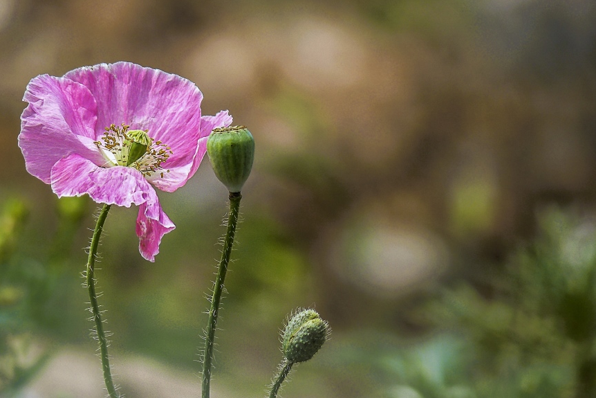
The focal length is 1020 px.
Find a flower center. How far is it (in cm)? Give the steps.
Position in the image: (133, 149)
Opposite edges: (95, 140), (166, 160)
Span in the image = sqrt((166 - 95)**2 + (160 - 140)**2) = 74 px
Actual span ~ 2.1 cm
Depth = focal length * actual span / span in the image = 1020 * 2.1 / 74 = 28.9 cm
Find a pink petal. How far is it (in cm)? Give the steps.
Position in the image: (145, 104)
Opposite edges: (76, 69), (198, 133)
Span in the image = sqrt((198 - 76)**2 + (133 - 69)**2) = 138 px
Actual span ~ 3.9 cm
Depth = focal length * actual span / span in the image = 1020 * 3.9 / 138 = 28.8 cm
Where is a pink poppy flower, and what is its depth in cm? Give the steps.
Position in the image: (116, 138)
Opposite edges: (23, 113), (201, 160)
Span in the image = sqrt((201 - 23)**2 + (160 - 113)**2) = 184 px
Actual span ~ 5.2 cm
Depth = focal length * actual span / span in the image = 1020 * 5.2 / 184 = 28.8 cm
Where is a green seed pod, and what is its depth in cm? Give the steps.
Position in the image: (231, 156)
Opposite edges: (229, 127), (234, 192)
Span in the image = sqrt((234 - 229)**2 + (192 - 127)**2) = 65 px
Actual span ~ 1.7 cm
Depth = focal length * actual span / span in the image = 1020 * 1.7 / 65 = 26.7 cm
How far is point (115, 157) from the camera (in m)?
0.292
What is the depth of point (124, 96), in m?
0.292
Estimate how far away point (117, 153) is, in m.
0.291
